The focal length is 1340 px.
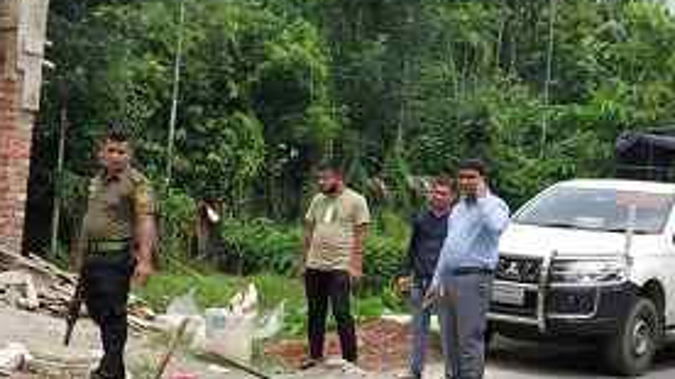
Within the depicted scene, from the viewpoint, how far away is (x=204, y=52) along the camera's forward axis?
22462 mm

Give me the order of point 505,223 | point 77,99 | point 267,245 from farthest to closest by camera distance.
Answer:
1. point 267,245
2. point 77,99
3. point 505,223

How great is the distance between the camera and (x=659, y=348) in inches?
546

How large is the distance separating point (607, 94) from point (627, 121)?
59.1 inches

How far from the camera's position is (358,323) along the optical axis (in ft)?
50.4

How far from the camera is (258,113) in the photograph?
24.4 metres

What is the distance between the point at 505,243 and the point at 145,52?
980 centimetres

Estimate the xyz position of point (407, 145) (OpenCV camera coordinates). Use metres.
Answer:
(1.48, -0.93, 29.08)

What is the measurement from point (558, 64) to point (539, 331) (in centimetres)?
3754

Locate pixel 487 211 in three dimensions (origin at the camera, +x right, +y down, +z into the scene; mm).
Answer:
(1099, 165, 9932)

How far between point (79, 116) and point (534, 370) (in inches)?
312

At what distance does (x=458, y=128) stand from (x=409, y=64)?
95.1 inches

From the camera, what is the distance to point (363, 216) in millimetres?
11636

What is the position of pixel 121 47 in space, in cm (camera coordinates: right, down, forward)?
(-288, -188, 1791)

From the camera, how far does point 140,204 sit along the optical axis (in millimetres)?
9533

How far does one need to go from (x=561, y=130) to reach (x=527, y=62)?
57.3 ft

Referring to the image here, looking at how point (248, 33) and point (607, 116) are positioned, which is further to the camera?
point (607, 116)

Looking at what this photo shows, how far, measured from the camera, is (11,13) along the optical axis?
1399 cm

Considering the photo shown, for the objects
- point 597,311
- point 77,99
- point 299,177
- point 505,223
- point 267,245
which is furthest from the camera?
point 299,177

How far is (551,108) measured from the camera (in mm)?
33691

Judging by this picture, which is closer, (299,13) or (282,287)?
(282,287)

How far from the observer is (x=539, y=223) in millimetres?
13712

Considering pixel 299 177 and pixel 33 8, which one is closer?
pixel 33 8
